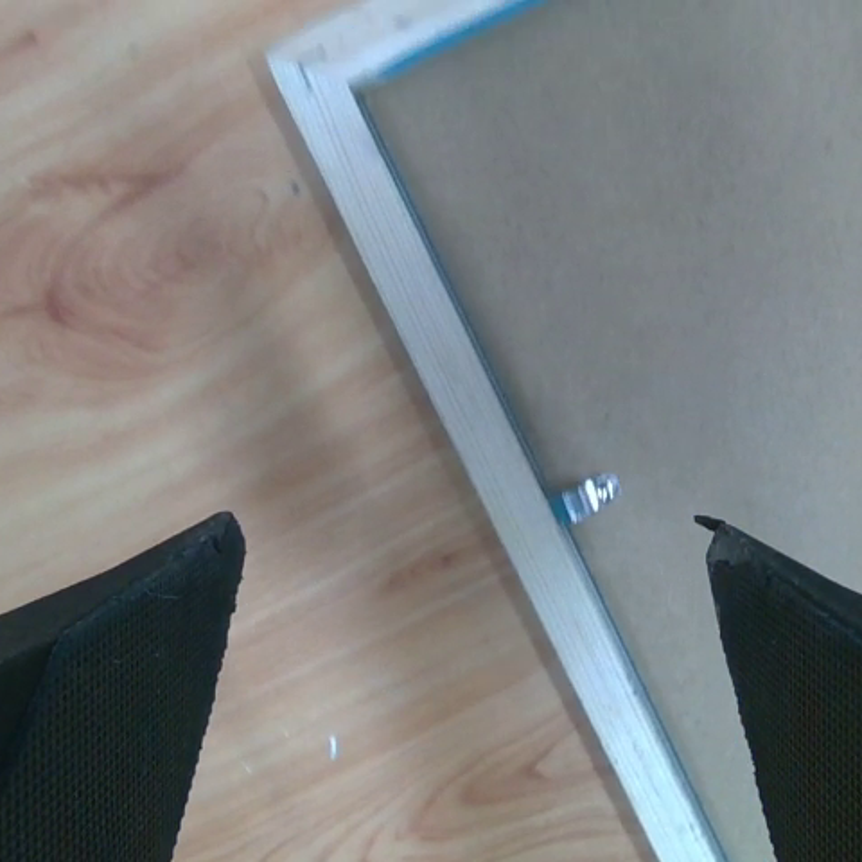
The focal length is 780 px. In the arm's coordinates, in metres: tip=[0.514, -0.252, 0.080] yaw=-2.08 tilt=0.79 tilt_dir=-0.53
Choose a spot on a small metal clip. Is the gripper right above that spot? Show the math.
Small metal clip: at (591, 494)
Going straight down, the gripper lands at: (470, 491)
Gap right in the picture ≈ 0.030 m
Gap up in the picture ≈ 0.001 m
Picture right, in the arm's axes = (cos(yaw), sin(yaw)) = (cos(-2.08), sin(-2.08)) = (-0.487, -0.873)
Picture up, in the arm's axes = (-sin(yaw), cos(yaw)) = (0.873, -0.487)
Move = gap right × picture right + gap up × picture up = 0.030 × (-0.487, -0.873) + 0.001 × (0.873, -0.487) = (-0.014, -0.027) m
Goal = tip + move = (0.514, -0.252) + (-0.014, -0.027) = (0.500, -0.279) m
Distance to move = √((-0.014)² + (-0.027)²) = 0.030 m
Lined up (within 0.02 m)? 0.030 ≥ 0.02, so no
